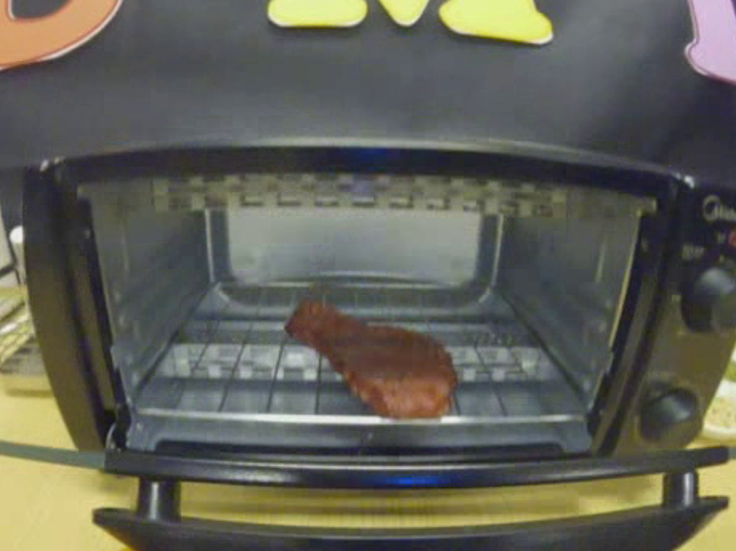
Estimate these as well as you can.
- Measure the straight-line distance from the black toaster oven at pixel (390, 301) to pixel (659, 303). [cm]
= 23.8
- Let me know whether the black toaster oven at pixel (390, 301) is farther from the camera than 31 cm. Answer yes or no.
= Yes.
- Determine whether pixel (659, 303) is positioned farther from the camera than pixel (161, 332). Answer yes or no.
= No.
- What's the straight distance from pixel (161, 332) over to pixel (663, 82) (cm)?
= 71.9
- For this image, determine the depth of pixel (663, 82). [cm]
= 59.1
